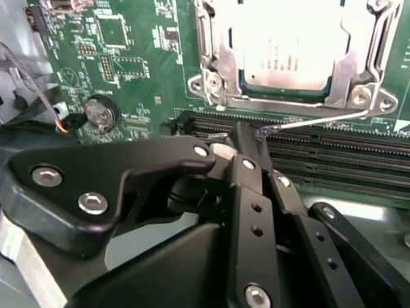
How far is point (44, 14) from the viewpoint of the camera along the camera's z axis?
182 millimetres

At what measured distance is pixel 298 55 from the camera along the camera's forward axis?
0.138 m

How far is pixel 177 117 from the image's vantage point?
0.627ft

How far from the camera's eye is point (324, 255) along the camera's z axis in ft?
0.273

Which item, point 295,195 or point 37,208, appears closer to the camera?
point 37,208

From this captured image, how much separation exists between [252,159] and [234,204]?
37 mm

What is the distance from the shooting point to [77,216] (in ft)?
0.226

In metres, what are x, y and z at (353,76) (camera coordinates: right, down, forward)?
(0.065, -0.034, 0.136)

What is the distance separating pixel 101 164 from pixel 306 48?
98mm

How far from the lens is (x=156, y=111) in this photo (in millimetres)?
195

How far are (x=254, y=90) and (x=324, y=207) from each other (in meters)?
0.067

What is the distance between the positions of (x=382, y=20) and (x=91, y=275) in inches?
5.21

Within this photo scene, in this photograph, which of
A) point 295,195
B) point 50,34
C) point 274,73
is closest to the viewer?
point 295,195

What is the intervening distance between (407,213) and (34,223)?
0.186 meters

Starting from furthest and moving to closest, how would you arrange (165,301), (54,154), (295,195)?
(295,195)
(54,154)
(165,301)

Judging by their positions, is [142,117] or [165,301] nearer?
[165,301]

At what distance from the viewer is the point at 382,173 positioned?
16.1 centimetres

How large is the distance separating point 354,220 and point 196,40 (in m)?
0.130

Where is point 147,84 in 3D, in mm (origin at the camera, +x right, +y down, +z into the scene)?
(-33, -40, 185)

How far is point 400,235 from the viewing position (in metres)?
0.166

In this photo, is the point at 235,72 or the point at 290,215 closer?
the point at 290,215

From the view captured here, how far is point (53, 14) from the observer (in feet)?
0.591

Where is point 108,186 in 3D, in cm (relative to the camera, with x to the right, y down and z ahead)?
(-2.4, 0.8, 8.0)
